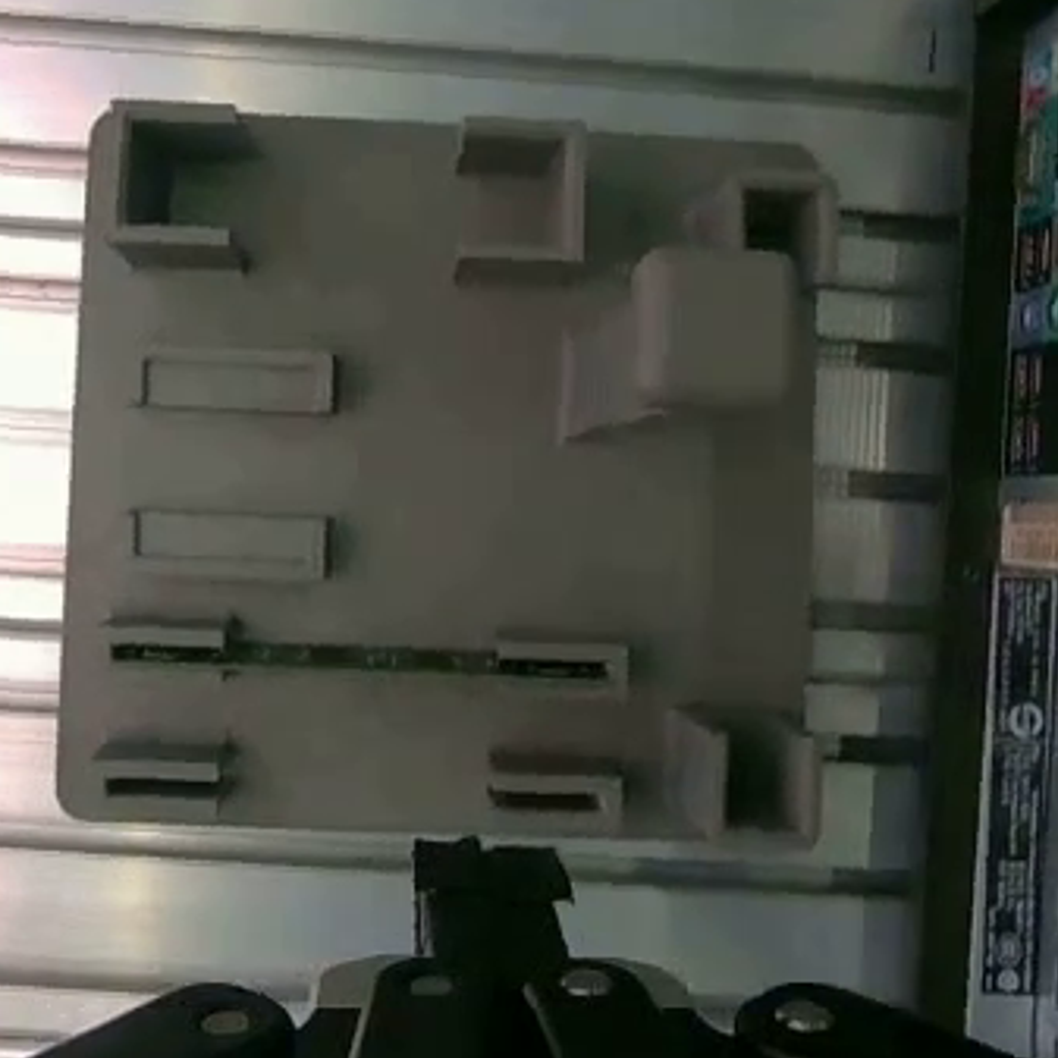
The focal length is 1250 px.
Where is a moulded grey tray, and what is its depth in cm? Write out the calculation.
Pixel: (444, 475)
Edges: (75, 459), (812, 490)
Size in pixels = √((812 - 75)² + (490 - 459)²) = 738 px
Actual size ≈ 21.5 cm
Distance from the camera = focal length · actual size / size in pixels = 1250 · 21.5 / 738 = 36.4 cm
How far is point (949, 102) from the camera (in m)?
0.38
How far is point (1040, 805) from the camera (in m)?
0.35
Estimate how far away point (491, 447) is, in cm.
36.2
